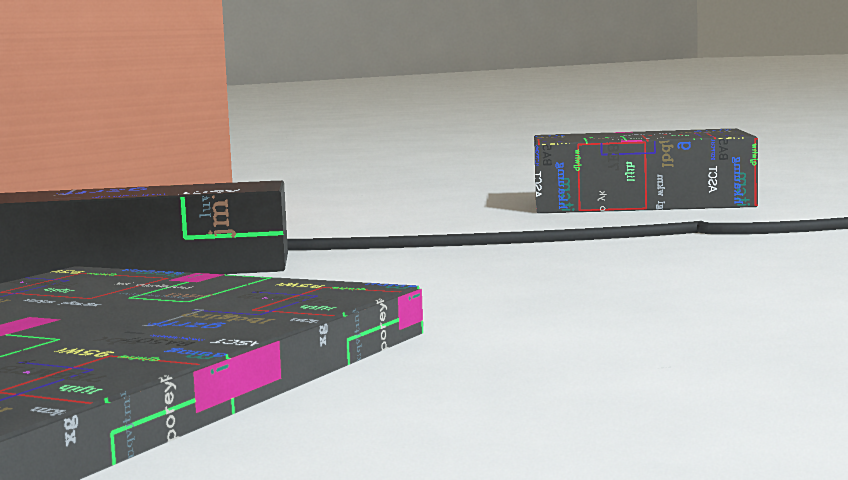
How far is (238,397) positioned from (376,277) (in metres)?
0.208

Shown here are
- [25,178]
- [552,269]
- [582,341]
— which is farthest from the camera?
[25,178]

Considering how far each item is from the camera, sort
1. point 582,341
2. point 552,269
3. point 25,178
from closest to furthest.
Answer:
point 582,341
point 552,269
point 25,178

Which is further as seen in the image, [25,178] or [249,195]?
[25,178]

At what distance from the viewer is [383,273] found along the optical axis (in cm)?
57.6

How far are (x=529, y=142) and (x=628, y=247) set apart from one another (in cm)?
67.6

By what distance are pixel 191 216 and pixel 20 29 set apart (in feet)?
0.753

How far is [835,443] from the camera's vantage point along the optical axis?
31.5 cm

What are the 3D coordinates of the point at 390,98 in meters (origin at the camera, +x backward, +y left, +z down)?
(-2.523, 0.062, -0.261)

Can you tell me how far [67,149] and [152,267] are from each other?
8.60 inches

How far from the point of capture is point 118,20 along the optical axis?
2.618 feet

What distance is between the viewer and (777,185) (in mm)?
848

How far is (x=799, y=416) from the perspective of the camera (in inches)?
13.31

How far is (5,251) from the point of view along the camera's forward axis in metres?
0.580

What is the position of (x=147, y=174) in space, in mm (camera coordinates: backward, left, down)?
(-821, 166, -39)

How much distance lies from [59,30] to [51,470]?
51.0cm

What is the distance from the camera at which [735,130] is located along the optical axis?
791 millimetres

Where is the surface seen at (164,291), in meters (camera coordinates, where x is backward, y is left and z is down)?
(-0.458, 0.087, 0.017)

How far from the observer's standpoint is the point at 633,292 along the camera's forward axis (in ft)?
1.676

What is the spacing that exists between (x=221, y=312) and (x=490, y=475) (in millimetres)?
142

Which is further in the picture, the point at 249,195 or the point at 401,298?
the point at 249,195

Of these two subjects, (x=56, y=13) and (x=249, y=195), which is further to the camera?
(x=56, y=13)

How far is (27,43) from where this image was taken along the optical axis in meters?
0.752
